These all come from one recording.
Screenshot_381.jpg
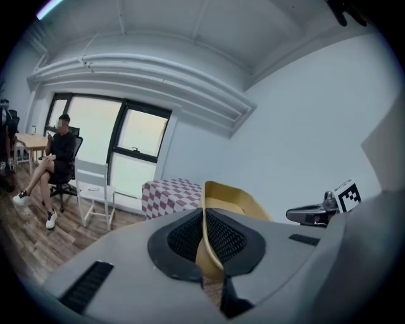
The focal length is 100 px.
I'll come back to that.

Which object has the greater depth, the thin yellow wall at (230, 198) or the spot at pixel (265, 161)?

I think the spot at pixel (265, 161).

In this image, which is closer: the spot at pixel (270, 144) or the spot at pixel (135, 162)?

The spot at pixel (270, 144) is the nearer one.

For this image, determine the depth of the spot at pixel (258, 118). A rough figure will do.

Somewhere near 1.08 metres.

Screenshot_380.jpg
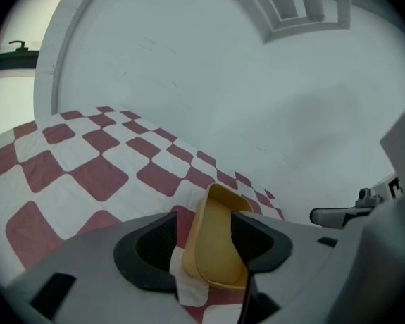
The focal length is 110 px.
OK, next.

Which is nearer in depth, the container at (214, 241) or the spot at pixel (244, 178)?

The container at (214, 241) sits closer.

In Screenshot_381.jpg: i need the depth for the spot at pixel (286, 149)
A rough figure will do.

I'd say 0.69 metres.

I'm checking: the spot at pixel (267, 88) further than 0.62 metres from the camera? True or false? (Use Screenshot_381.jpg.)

True

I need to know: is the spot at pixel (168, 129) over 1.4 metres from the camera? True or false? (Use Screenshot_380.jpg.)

False

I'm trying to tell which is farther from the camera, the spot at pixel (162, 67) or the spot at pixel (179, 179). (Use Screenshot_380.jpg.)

The spot at pixel (162, 67), I'd say.

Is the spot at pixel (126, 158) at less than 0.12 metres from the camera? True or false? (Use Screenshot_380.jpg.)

False

